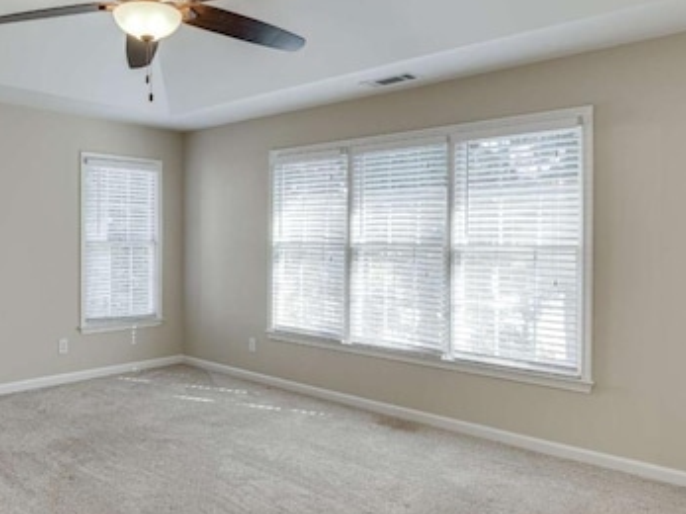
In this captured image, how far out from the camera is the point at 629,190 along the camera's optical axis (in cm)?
389

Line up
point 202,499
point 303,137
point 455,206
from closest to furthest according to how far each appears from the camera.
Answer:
point 202,499
point 455,206
point 303,137

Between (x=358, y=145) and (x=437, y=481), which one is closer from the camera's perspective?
(x=437, y=481)

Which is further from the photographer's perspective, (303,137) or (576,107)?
(303,137)

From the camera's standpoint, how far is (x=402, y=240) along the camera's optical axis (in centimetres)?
477

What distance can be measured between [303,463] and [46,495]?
4.91ft

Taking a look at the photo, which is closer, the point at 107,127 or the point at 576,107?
the point at 576,107

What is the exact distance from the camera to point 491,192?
4334mm

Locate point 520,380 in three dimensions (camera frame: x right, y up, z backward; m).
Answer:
(1.13, -0.81, -4.26)

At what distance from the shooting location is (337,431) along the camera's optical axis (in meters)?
4.33

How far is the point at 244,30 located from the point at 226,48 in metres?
1.72

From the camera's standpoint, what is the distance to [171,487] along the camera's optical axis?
3190mm

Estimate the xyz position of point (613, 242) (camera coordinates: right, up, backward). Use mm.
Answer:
(1572, 95, -3942)

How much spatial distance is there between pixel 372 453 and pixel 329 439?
350 mm

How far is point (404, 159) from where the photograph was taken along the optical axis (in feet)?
15.6

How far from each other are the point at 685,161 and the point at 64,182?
4.62 meters

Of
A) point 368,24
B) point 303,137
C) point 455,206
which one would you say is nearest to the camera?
point 368,24

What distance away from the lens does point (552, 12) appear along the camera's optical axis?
3412mm

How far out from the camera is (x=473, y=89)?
4429mm

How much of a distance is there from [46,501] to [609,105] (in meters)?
3.92

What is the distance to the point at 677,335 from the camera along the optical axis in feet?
12.4

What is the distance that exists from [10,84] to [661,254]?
4489 millimetres

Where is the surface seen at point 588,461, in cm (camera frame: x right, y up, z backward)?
(145, -125, -404)
